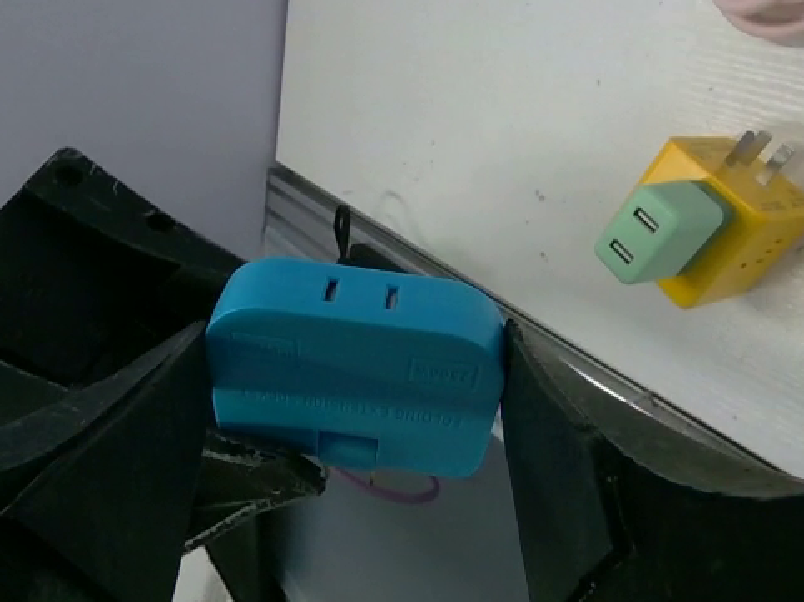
1. For grasp planning: is the width of the plug at (x=668, y=222) less than 3.1 cm? (yes/no)
no
2. With respect to the yellow block at (x=774, y=213), what is the relative position of the plug at (x=668, y=222) along the camera's left/right, up/down and forward/back axes? (Unit: centimeters) Count right and down and forward as positive.
-5.6, +0.5, -2.2
